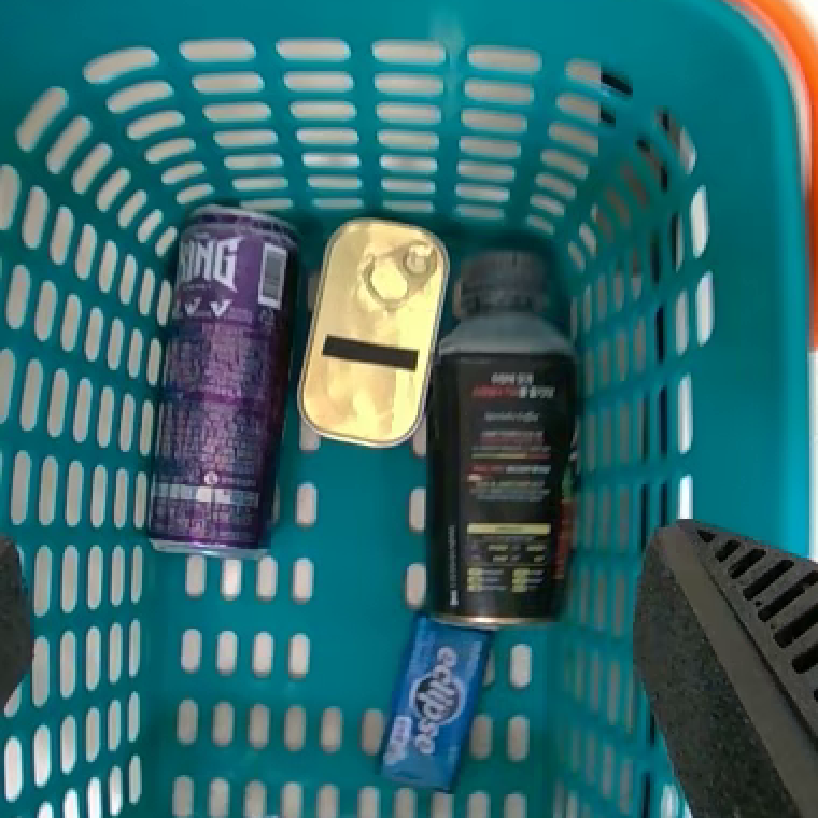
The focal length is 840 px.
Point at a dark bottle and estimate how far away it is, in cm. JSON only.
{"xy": [500, 453], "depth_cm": 35.6}
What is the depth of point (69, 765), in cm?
33.7
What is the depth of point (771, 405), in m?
0.227
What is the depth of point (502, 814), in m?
0.411
